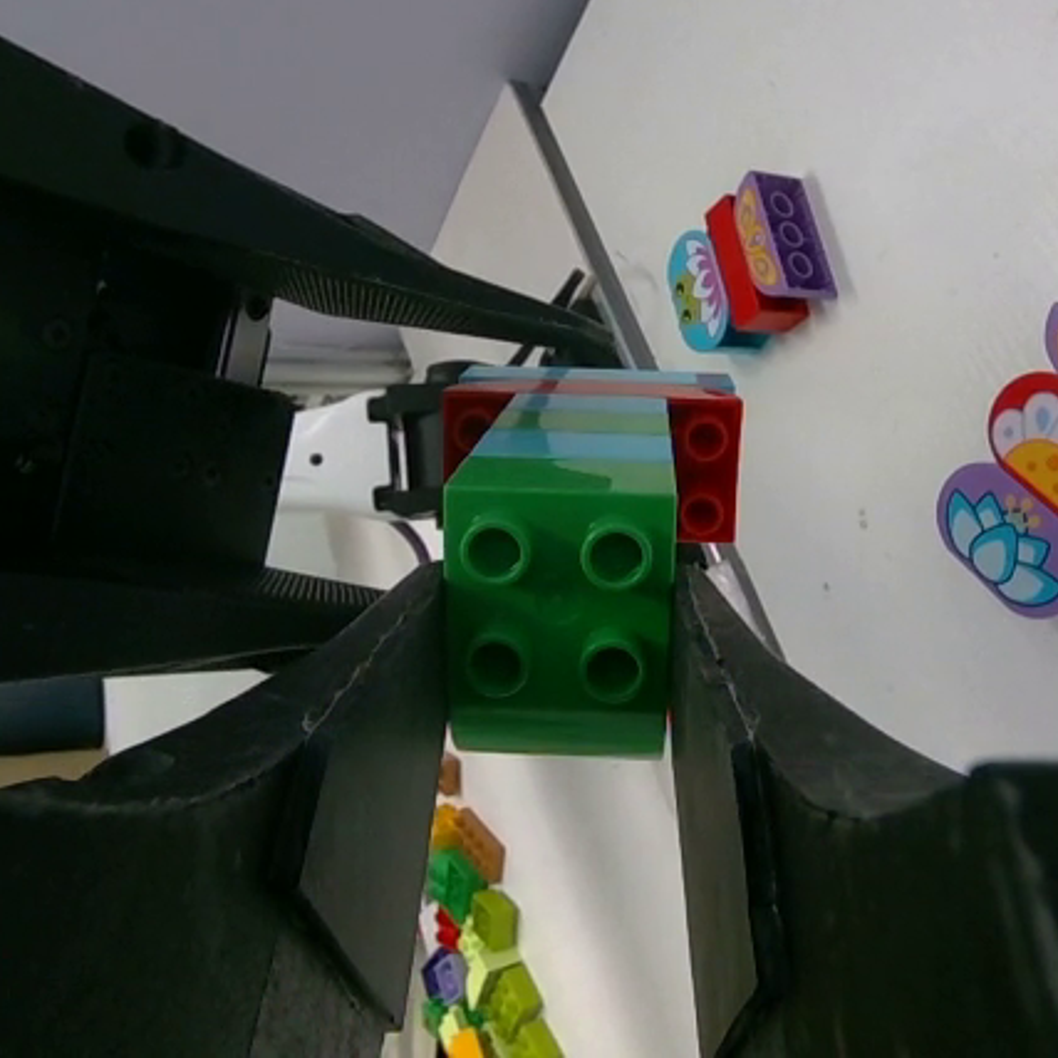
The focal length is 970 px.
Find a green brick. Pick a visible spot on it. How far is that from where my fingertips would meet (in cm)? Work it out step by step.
Where the fingertips would meet: at (561, 579), depth ~ 14.9 cm
Green brick: at (558, 543), depth ~ 13.2 cm
Forward = object depth - fingertip depth = 13.2 - 14.9 = -1.7 cm
Right of the fingertips ~ 0.0 cm
Down from the fingertips ~ -0.7 cm
Distance = sqrt(forward**2 + right**2 + down**2) = sqrt((-1.7)**2 + 0.0**2 + (-0.7)**2) = 1.8 cm
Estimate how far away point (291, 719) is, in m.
0.084
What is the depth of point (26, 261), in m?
0.160
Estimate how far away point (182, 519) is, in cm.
19.2
